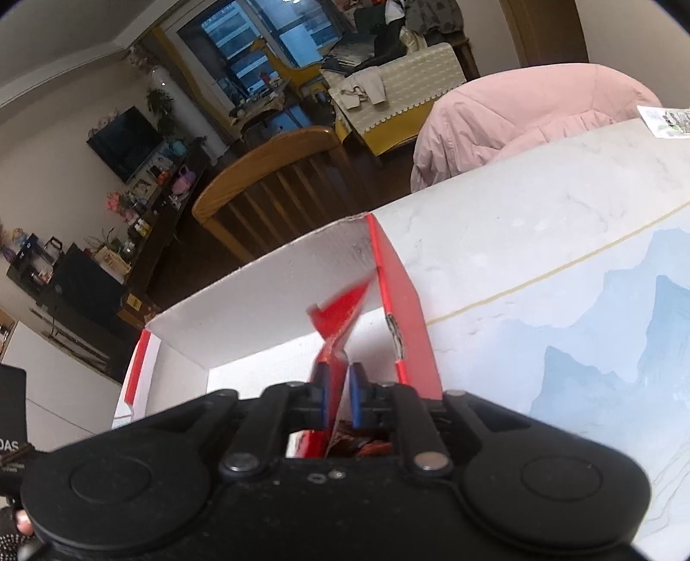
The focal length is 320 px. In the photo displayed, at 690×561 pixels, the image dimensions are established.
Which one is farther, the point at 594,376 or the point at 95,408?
the point at 95,408

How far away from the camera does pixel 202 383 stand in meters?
0.364

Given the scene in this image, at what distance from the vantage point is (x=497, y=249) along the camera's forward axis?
11.08 inches

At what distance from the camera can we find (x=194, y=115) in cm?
361.1

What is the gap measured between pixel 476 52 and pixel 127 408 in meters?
2.085

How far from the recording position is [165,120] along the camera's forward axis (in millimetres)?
3377

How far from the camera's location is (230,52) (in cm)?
338.4

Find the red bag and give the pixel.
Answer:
(340, 319)

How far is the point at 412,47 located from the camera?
4.262 ft

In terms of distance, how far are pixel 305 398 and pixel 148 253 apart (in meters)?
2.929

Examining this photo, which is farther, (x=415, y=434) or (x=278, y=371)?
(x=278, y=371)

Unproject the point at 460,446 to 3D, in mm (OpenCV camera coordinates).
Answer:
(30, 37, 68)

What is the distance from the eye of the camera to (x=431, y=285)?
298mm

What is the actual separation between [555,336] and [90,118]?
407.9cm

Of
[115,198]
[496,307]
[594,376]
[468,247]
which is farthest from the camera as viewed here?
[115,198]

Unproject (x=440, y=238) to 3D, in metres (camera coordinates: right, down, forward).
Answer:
(0.108, -0.059, 0.325)

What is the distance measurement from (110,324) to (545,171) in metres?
2.479

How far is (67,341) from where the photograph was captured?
170.0cm
